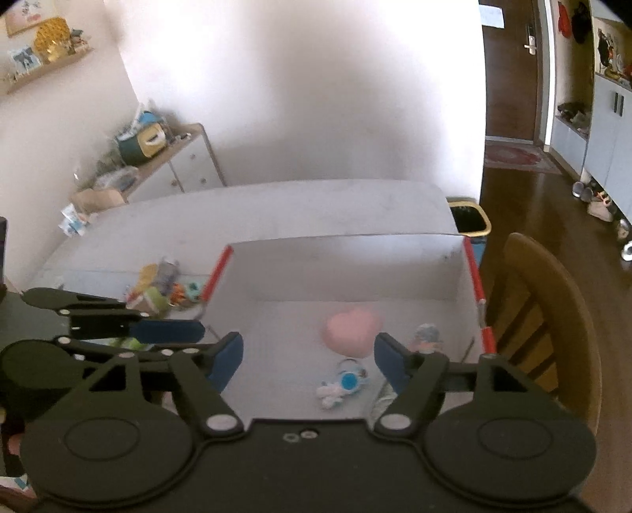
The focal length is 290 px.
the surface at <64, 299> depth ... 14.3 cm.
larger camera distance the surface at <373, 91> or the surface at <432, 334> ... The surface at <373, 91>.
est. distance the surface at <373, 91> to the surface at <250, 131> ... 55.1 cm.
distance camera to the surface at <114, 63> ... 89.2 cm.
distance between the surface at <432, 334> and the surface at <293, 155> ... 111.6 cm.
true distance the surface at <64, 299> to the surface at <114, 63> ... 146.1 cm.
